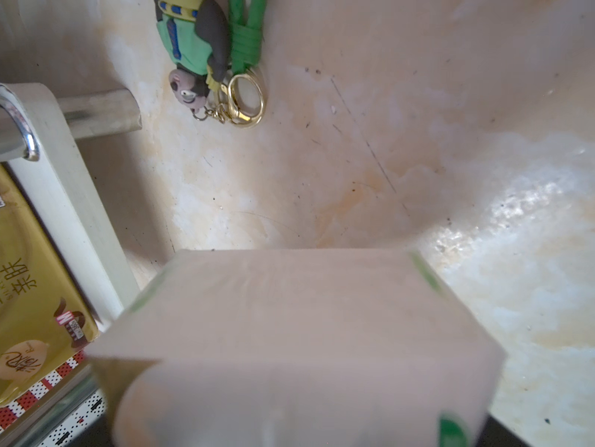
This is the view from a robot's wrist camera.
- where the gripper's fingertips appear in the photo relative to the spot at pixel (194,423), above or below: above
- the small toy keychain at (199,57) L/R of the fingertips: left
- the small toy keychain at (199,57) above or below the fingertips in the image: above
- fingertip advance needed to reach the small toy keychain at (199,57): 7.9 cm
